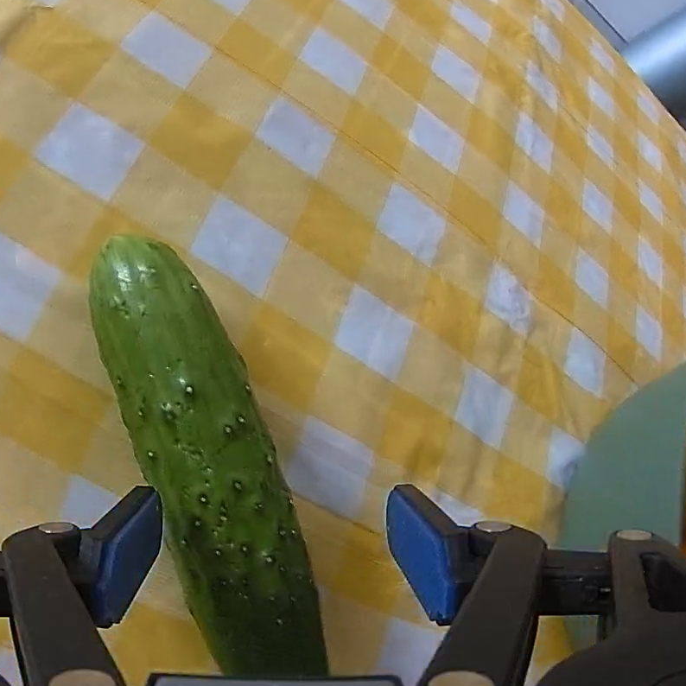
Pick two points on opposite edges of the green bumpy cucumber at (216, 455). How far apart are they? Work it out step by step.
True size ≈ 3.6 cm
Edges: (147, 480), (270, 437)
Size in pixels = √((270 - 147)² + (480 - 437)²) = 130 px
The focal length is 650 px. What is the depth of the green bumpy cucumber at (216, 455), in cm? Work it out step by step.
Depth = focal length · true size / size in pixels = 650 · 3.6 / 130 = 18.0 cm
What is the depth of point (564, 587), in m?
0.093
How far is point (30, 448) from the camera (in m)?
0.180
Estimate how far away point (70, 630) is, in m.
0.072
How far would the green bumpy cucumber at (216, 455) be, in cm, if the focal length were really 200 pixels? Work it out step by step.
Depth = focal length · true size / size in pixels = 200 · 3.6 / 130 = 5.5 cm
